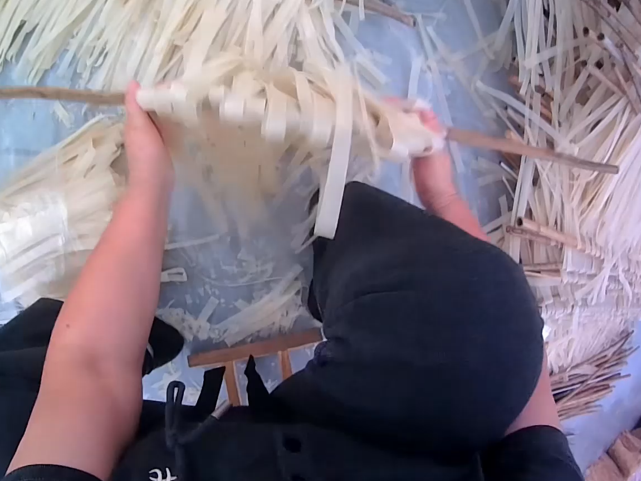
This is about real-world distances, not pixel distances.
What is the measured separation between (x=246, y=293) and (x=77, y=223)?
33.0cm

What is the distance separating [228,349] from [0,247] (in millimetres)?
477

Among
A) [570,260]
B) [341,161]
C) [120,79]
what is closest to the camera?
[341,161]

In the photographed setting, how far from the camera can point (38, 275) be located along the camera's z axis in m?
0.436

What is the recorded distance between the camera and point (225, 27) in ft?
1.541

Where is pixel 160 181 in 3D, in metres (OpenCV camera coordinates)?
(-0.170, -0.062, 0.335)

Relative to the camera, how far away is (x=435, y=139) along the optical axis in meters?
0.321

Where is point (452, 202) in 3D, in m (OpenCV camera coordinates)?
(0.160, -0.041, 0.388)

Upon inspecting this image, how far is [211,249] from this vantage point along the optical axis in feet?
1.969

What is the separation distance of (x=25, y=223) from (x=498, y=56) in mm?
1021

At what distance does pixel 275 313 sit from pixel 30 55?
29.08 inches

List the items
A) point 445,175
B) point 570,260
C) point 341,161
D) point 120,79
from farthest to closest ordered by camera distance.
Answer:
point 570,260, point 120,79, point 445,175, point 341,161

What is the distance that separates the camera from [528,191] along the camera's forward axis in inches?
23.68

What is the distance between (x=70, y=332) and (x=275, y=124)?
0.871ft

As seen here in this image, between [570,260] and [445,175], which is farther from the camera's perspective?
[570,260]

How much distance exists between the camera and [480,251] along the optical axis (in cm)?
21.3

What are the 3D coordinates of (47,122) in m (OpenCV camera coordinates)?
(-0.521, -0.223, 0.475)

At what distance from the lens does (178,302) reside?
1.987ft

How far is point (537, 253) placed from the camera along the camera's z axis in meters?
0.633

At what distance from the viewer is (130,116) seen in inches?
12.33

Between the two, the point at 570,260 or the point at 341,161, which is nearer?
the point at 341,161

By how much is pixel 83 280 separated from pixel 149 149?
6.15 inches
